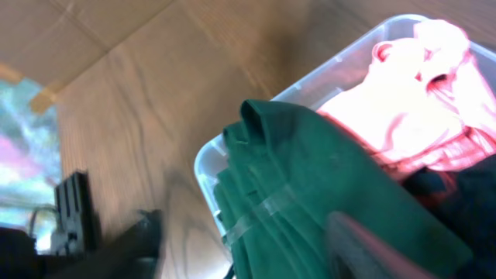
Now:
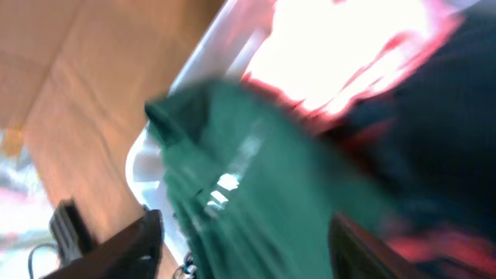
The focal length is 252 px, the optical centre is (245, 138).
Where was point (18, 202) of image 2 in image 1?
[15, 158]
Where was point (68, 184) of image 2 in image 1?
[88, 156]
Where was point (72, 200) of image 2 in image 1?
[87, 172]
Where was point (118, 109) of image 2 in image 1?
[165, 107]
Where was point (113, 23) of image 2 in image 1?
[186, 36]
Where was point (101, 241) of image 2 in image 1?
[104, 220]
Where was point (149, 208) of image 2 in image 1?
[208, 197]
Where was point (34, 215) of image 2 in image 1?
[22, 175]
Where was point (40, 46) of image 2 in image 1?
[111, 31]
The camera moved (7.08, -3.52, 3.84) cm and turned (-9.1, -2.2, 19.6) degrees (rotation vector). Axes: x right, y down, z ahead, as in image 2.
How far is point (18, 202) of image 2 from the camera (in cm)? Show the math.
In image 1: (15, 158)
Lens distortion: small
Corrected for the turn = (15, 158) rotated by (9.1, 2.2, -19.6) degrees = (49, 189)
Shift in x = 49 - 18 = 31 px
Pixels from centre = 49 - 245 = -196 px
Depth = (focal length * move right - pixels from centre * move ahead) / shift = (252 * 7.08 - (-196) * 3.84) / 31 = (1784.16 - (-752.64)) / 31 = 2536.8 / 31 = 81.8 cm
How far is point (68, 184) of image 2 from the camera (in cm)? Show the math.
In image 1: (88, 156)
Lens distortion: small
Corrected for the turn = (88, 156) rotated by (9.1, 2.2, -19.6) degrees = (111, 165)
Shift in x = 111 - 68 = 43 px
Pixels from centre = 111 - 245 = -134 px
Depth = (focal length * move right - pixels from centre * move ahead) / shift = (252 * 7.08 - (-134) * 3.84) / 43 = (1784.16 - (-514.56)) / 43 = 2298.72 / 43 = 53.5 cm
